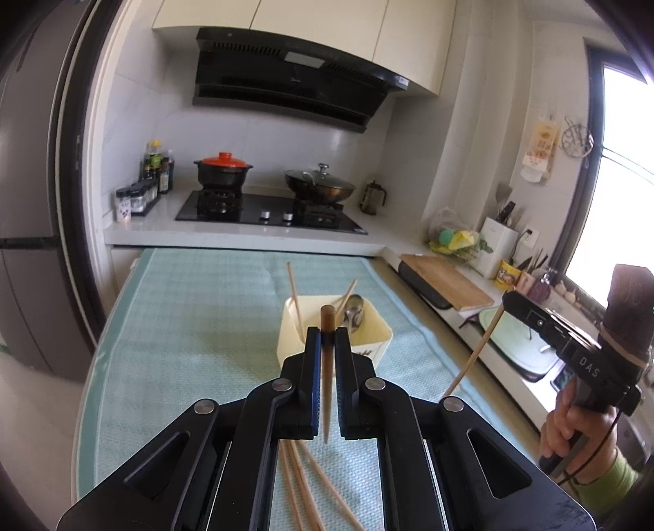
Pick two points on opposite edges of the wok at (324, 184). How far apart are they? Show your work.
Real size: about 27.9 cm
Opposite edges: (286, 184), (351, 184)
Size in pixels = 351 - 286 = 65 px
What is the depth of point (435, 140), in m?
0.960
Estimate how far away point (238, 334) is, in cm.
47.8
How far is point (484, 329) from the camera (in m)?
0.556
